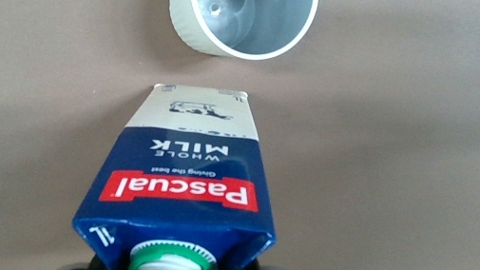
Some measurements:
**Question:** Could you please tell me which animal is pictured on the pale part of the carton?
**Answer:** A cow is pictured there.

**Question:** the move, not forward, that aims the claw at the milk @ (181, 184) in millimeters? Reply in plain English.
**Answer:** That's 2 mm right and 41 mm up.

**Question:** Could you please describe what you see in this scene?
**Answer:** A blue and white carton with a green cap and a red brand label is seen from above, appearing upside down in the view. Near the top edge is a white, cup-like container that is partly cut off. Both are set against a plain brownish surface.

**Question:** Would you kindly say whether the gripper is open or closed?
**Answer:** It can't be clearly seen.

